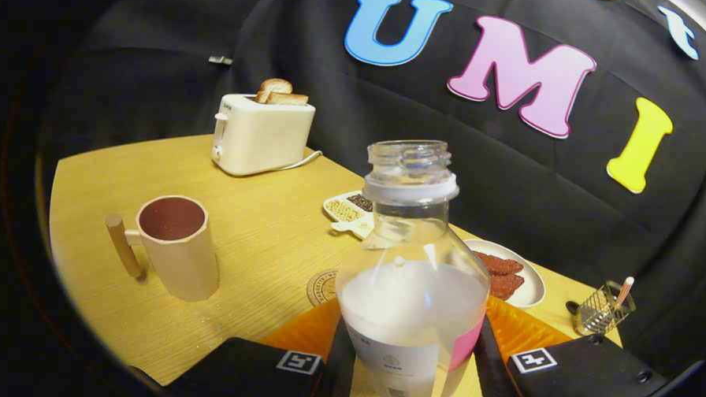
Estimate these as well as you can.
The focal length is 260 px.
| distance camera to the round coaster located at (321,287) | 303 millimeters |
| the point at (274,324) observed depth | 235 millimeters |
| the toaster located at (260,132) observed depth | 489 millimeters |
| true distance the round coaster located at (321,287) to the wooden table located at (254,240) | 133 millimeters |
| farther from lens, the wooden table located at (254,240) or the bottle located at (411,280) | The wooden table |
